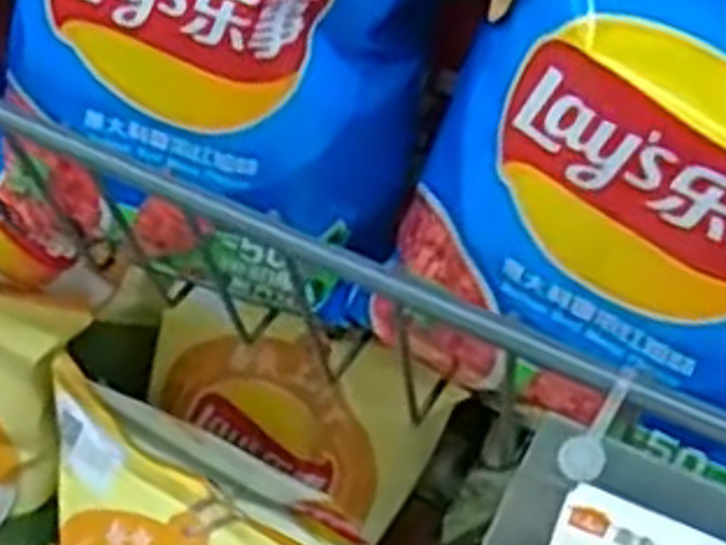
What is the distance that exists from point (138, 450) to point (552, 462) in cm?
26.7

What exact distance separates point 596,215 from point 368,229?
102 mm

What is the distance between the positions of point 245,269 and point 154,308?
0.22 metres

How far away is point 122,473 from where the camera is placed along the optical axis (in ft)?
1.67

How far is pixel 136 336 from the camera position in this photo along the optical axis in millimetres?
620

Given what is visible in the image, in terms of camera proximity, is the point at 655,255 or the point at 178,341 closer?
the point at 655,255

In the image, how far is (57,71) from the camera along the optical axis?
1.217 ft

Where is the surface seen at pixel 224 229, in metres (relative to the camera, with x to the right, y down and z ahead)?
(-0.042, -0.013, 0.391)

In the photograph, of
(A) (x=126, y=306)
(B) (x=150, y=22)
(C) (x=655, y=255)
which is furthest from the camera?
(A) (x=126, y=306)

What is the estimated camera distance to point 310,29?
0.35 meters

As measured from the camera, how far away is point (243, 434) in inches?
23.41

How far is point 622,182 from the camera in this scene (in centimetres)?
30.9

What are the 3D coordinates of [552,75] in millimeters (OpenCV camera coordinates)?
(42, -44, 309)

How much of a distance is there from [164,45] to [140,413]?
0.722ft

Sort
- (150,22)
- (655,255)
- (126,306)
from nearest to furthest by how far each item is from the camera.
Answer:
1. (655,255)
2. (150,22)
3. (126,306)

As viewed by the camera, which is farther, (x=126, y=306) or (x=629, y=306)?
(x=126, y=306)

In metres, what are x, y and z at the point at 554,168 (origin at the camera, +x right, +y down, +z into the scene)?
(0.044, -0.024, 0.319)

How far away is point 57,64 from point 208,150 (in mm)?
50

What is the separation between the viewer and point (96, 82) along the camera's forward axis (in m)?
0.37

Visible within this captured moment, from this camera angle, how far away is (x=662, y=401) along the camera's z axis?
33.8 cm

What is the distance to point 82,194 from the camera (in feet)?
1.30

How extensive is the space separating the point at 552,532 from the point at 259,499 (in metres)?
0.26

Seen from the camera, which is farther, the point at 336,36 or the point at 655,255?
the point at 336,36
